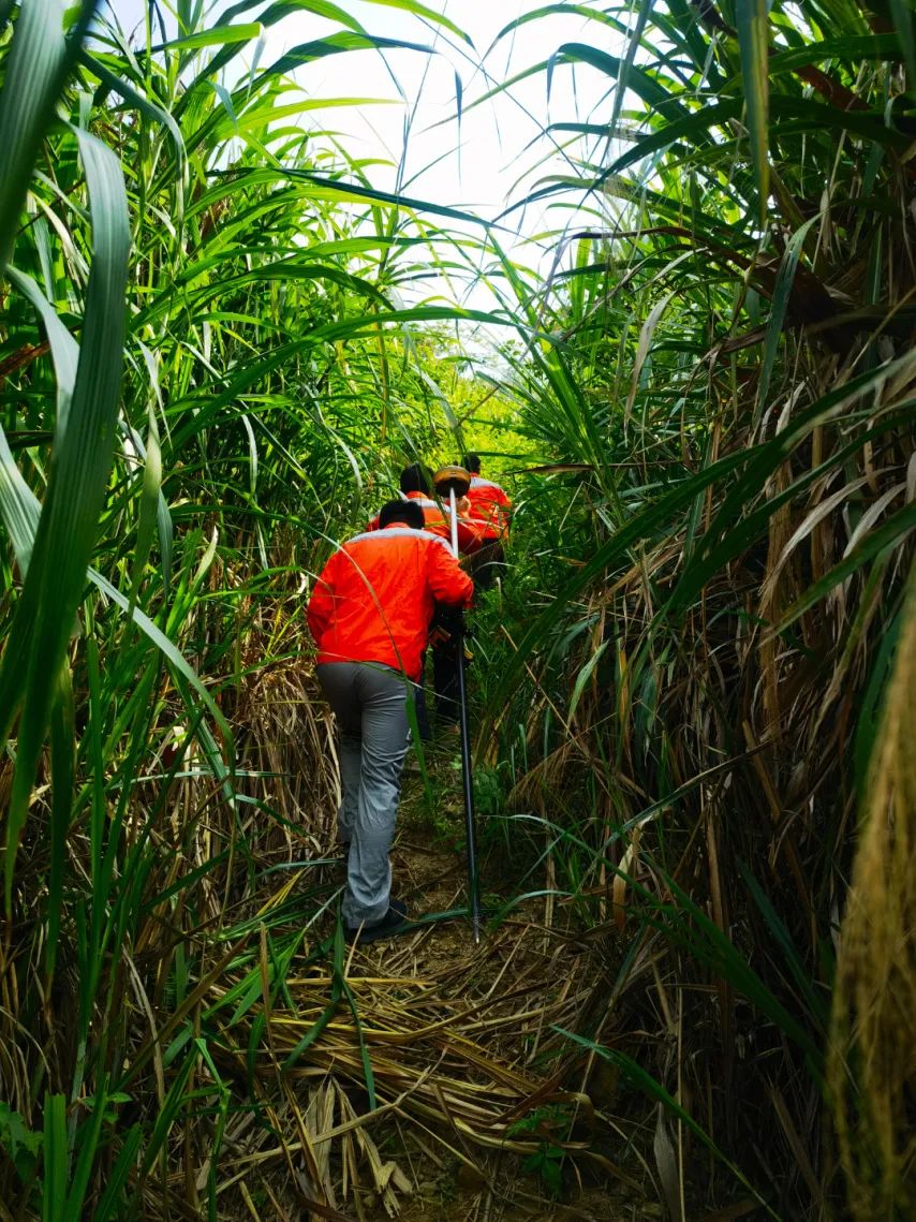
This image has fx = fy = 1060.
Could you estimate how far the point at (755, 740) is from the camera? approximately 2023 millimetres
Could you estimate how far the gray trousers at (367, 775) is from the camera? approximately 3692 millimetres
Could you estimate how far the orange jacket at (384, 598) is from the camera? approximately 3816 millimetres
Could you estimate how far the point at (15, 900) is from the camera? approximately 2097 millimetres
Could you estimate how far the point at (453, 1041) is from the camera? approximately 2880 millimetres
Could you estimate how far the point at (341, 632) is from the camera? approximately 3642 millimetres
